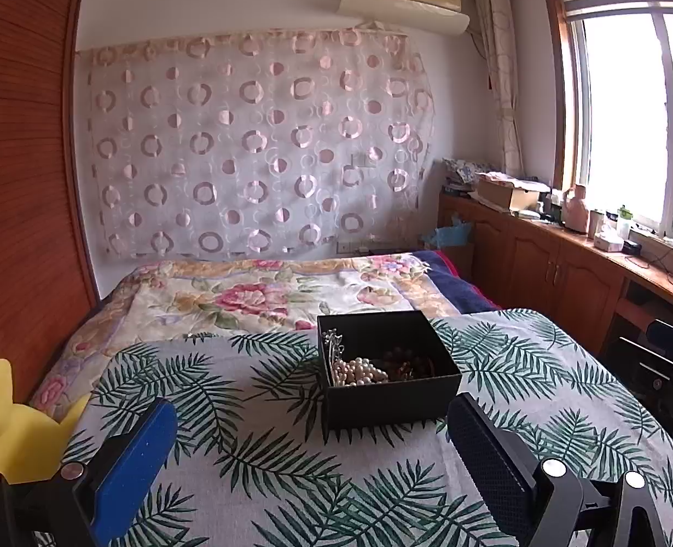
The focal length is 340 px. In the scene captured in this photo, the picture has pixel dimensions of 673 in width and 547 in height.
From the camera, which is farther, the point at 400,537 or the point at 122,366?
the point at 122,366

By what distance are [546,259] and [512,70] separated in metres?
1.351

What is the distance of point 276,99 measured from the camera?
1.877 metres

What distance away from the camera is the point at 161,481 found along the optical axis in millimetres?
222

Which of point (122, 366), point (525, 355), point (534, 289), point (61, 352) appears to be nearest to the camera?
point (122, 366)

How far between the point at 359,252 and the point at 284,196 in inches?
25.31

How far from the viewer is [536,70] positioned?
1615 mm

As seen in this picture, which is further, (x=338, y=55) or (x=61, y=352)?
(x=338, y=55)

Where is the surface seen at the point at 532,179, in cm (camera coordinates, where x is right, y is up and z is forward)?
(130.1, 64.3, 190.9)

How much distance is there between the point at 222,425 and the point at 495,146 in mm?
2425

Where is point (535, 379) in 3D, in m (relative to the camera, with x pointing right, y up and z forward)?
(0.257, -0.128, 0.359)

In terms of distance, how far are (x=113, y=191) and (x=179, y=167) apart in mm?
480

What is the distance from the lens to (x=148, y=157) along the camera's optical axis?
70.61 inches

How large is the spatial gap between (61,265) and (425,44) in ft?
8.158

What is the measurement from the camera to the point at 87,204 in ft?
5.764

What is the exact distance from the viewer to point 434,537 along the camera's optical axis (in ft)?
0.620

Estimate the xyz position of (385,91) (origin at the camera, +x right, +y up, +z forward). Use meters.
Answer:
(0.339, 1.210, 1.993)

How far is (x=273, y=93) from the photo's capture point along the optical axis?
6.106ft

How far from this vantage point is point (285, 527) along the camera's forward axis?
0.655ft

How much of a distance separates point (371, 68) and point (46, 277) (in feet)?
6.940

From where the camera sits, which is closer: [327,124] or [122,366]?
[122,366]

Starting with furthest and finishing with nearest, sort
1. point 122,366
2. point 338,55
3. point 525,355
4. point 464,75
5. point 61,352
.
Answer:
point 464,75, point 338,55, point 61,352, point 525,355, point 122,366

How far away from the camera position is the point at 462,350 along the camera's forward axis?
0.426 m
